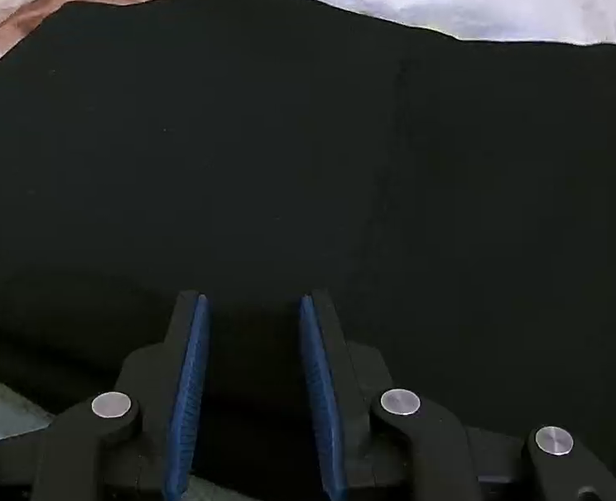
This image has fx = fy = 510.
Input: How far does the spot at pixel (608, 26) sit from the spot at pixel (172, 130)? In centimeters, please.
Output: 24.0
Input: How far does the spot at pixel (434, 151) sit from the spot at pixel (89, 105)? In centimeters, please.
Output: 13.1
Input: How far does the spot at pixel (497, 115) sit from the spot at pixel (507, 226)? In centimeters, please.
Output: 4.8
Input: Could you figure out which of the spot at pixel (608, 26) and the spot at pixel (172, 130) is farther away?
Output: spot at pixel (608, 26)
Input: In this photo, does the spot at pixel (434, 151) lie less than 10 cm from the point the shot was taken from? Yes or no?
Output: no
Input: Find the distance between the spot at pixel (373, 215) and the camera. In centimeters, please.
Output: 14.8
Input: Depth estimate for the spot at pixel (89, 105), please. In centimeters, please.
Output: 18.0
